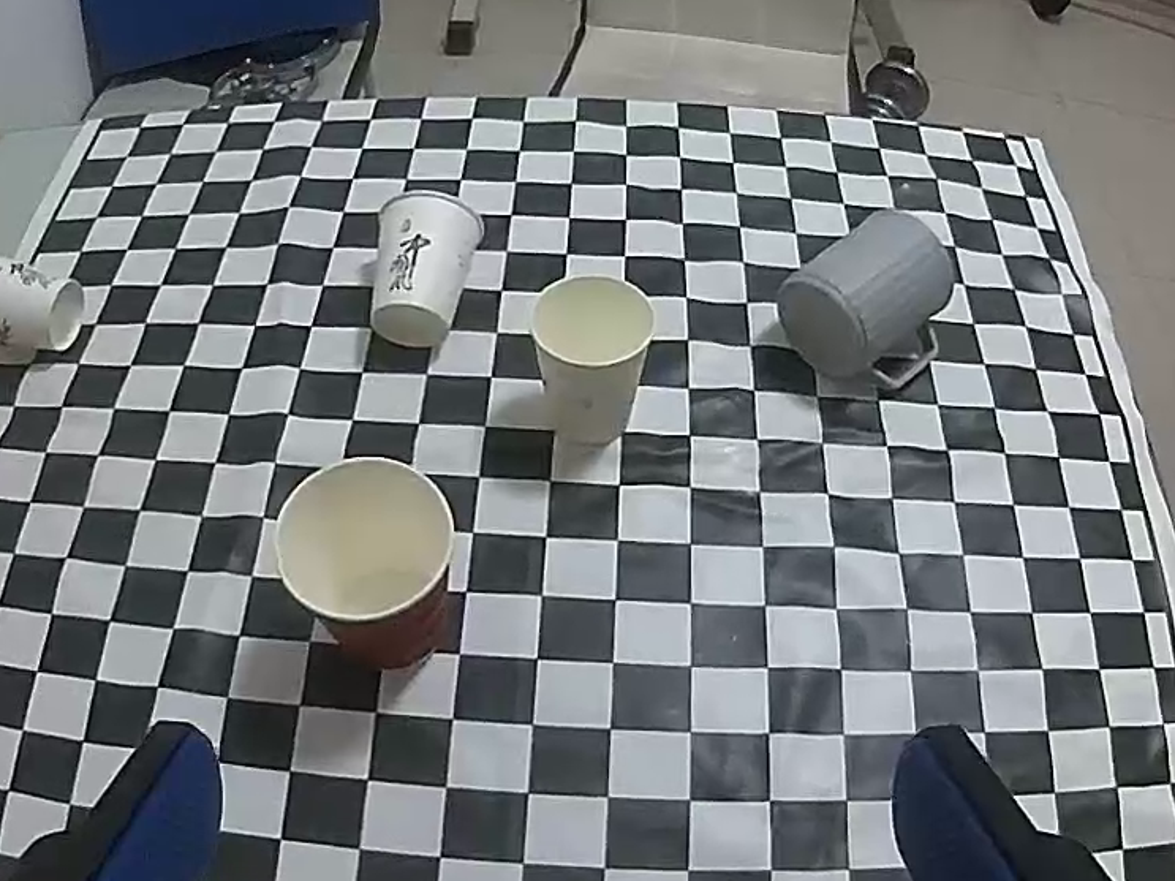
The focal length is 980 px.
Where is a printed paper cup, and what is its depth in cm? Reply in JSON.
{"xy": [424, 271], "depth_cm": 62.5}
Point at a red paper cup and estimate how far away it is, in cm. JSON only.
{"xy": [369, 567], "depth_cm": 46.5}
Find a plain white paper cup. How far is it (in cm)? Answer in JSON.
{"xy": [590, 356], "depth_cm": 54.8}
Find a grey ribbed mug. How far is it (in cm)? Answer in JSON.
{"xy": [861, 296], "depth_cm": 59.6}
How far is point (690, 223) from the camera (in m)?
0.727
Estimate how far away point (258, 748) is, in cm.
51.7
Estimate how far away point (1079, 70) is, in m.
2.092
